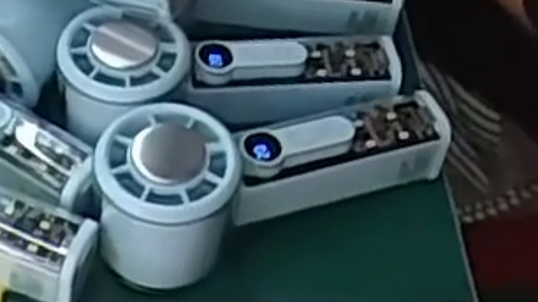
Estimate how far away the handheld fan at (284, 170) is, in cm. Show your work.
Endpoints: (92, 173), (445, 157)
Actual size: about 14.8 cm
Size in the image = sqrt((445 - 92)^2 + (173 - 157)^2) = 353 px
Focal length: about 1050 px
Distance from the camera = focal length * actual size / size in the image = 1050 * 14.8 / 353 = 44.0 cm
